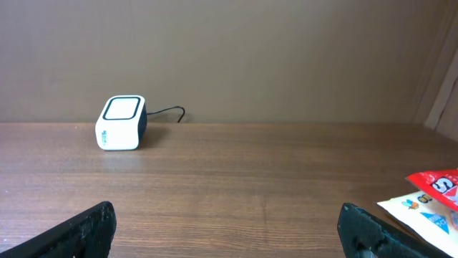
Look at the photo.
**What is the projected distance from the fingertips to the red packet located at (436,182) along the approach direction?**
16.0 cm

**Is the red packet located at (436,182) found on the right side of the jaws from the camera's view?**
Yes

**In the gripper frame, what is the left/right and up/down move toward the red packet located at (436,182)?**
Right 25.8 cm, down 10.7 cm

